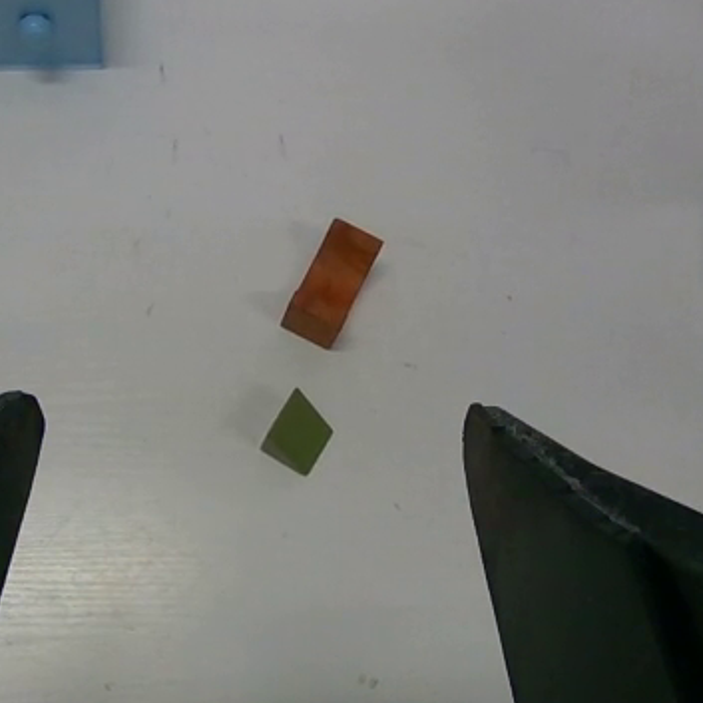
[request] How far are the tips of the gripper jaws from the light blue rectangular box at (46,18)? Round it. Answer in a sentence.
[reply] The light blue rectangular box at (46,18) lies roughly 35 cm from the fingertips.
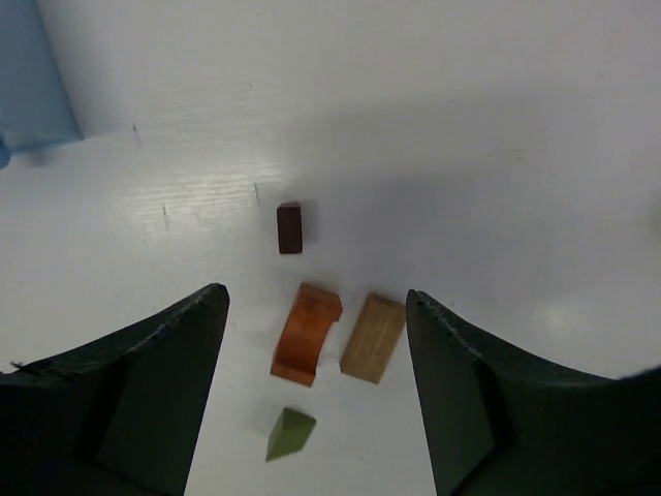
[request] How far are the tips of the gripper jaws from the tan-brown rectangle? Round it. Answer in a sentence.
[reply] The tan-brown rectangle lies roughly 15 cm from the fingertips.
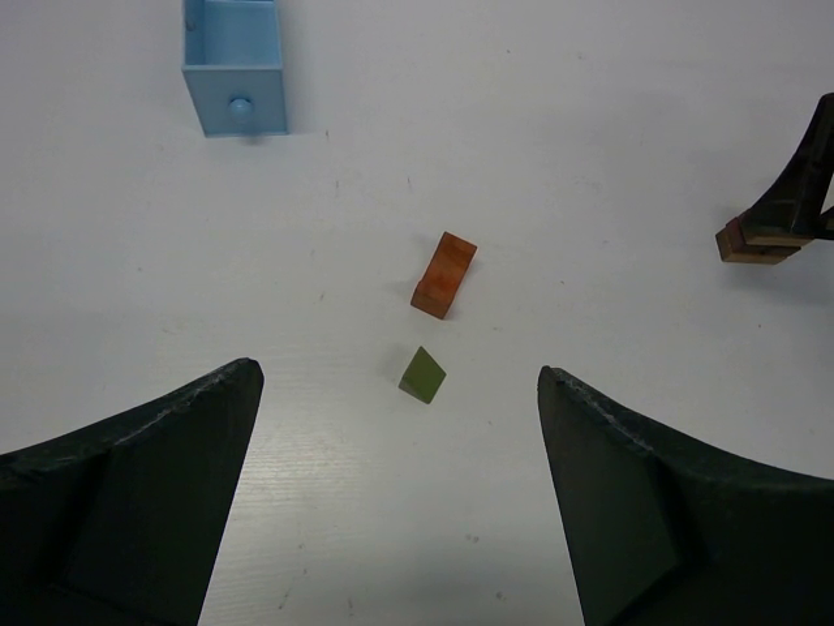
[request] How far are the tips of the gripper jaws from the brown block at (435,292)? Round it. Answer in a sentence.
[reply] The brown block at (435,292) lies roughly 25 cm from the fingertips.
